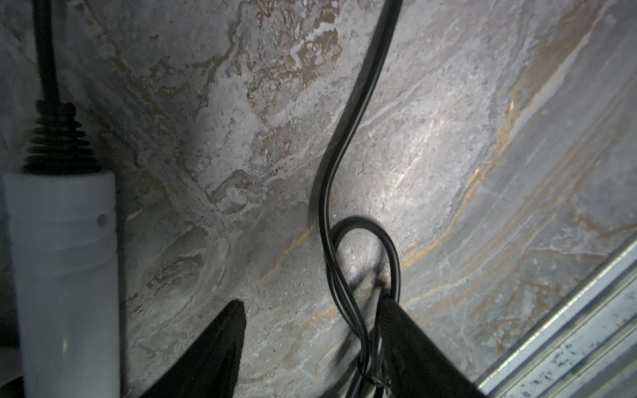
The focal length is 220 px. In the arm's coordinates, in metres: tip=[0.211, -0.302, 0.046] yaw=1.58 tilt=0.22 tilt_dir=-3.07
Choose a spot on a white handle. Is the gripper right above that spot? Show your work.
White handle: at (65, 258)
Going straight down, the gripper lands at: (314, 263)
Offset right in the picture: about -0.108 m
Offset up in the picture: about 0.021 m
Picture right, in the arm's axes = (cos(yaw), sin(yaw)) = (cos(1.58), sin(1.58)) = (-0.009, 1.000)
Picture up, in the arm's axes = (-sin(yaw), cos(yaw)) = (-1.000, -0.009)
Move = offset right * picture right + offset up * picture up = -0.108 * (-0.009, 1.000) + 0.021 * (-1.000, -0.009) = (-0.020, -0.108) m
New position = tip + move = (0.211, -0.302) + (-0.020, -0.108) = (0.191, -0.410) m
Length of the move = sqrt((-0.020)^2 + (-0.108)^2) = 0.110 m
Lined up (within 0.02 m)? 0.110 >= 0.02, so no
